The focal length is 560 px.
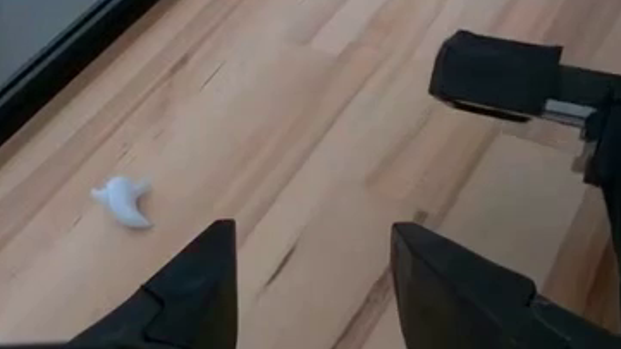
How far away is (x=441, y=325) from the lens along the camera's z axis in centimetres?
8.6

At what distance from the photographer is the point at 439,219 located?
0.231 m

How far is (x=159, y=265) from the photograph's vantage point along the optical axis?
0.247m

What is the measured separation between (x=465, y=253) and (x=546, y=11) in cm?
24.0

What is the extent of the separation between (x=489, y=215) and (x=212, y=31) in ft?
0.687

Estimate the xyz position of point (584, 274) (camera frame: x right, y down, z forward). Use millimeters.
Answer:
(98, 36, 205)

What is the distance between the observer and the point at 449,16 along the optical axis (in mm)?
305

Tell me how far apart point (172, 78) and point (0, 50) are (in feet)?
6.511

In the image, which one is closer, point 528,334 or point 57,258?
point 528,334

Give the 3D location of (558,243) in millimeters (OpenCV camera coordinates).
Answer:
(93, 26, 214)

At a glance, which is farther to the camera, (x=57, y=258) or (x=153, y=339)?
(x=57, y=258)

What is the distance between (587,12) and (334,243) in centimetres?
17.7

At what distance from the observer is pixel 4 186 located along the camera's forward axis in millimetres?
301

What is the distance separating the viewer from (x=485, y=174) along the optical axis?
0.239m

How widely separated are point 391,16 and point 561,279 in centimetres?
17.5

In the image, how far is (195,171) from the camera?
27.7 centimetres

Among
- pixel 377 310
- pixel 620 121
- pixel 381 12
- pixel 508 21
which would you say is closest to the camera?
pixel 620 121

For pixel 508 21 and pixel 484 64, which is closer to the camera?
pixel 484 64

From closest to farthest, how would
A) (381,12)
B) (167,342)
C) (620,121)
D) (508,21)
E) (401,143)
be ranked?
(167,342) < (620,121) < (401,143) < (508,21) < (381,12)

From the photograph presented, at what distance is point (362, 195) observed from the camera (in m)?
0.246

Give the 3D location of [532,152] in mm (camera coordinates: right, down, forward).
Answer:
(94, -10, 241)

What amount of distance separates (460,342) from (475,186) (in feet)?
0.540

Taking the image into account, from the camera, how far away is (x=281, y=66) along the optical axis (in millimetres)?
312
